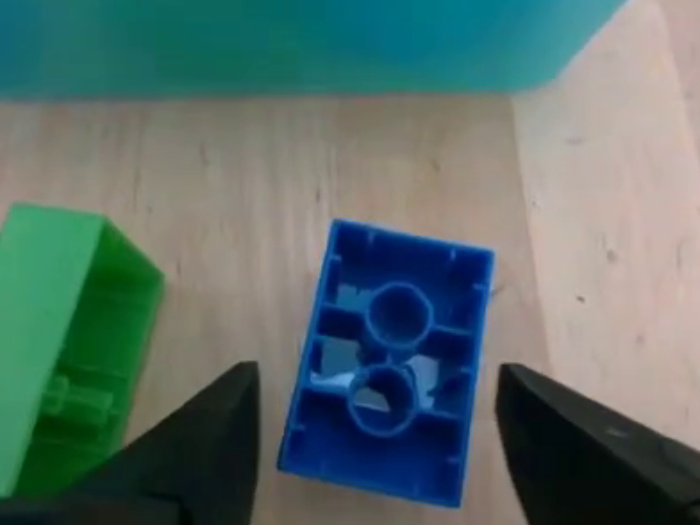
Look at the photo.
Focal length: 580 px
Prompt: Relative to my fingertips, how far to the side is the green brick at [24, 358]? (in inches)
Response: 2.4 left

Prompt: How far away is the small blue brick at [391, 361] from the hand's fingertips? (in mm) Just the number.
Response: 9

